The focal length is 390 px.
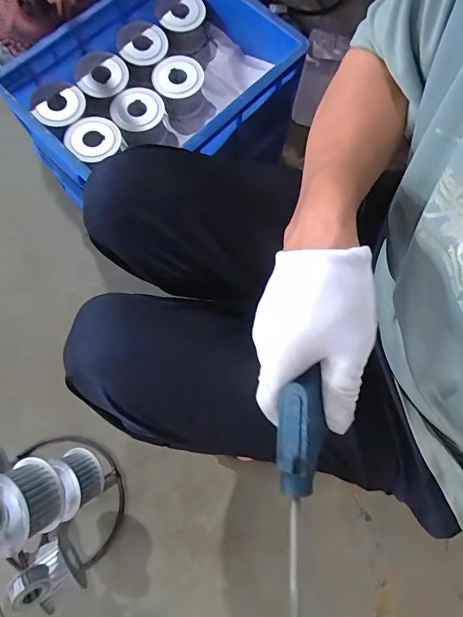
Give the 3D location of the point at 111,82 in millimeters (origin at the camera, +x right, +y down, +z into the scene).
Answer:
(-191, -360, 620)

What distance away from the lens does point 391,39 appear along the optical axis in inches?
11.56

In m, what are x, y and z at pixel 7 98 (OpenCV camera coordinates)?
(-0.318, -0.298, 0.550)

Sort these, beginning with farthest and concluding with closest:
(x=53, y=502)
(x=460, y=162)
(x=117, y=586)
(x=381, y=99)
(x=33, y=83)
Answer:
(x=117, y=586) → (x=33, y=83) → (x=53, y=502) → (x=381, y=99) → (x=460, y=162)

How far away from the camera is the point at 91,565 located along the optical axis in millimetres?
634

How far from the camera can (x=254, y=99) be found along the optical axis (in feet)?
1.949

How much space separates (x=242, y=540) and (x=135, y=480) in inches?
8.25

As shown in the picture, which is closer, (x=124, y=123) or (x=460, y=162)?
(x=460, y=162)

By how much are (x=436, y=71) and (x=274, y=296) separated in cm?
18.9

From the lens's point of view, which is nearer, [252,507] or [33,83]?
[33,83]

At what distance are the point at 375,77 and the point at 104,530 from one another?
2.415 feet

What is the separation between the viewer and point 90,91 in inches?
24.01

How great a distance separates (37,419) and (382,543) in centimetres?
65.5

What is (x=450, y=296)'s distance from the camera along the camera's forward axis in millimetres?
267

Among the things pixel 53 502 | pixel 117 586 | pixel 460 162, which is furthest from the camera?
pixel 117 586

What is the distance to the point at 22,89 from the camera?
1.840 ft

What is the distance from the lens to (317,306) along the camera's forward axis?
23.1 centimetres

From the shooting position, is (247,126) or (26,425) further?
(26,425)

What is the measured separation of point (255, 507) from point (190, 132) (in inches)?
25.71

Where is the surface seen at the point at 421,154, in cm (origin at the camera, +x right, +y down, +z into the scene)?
(13.4, -10.9, 27.5)

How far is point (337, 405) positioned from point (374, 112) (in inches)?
8.84

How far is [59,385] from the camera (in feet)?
2.455

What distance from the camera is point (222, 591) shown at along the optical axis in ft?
2.102
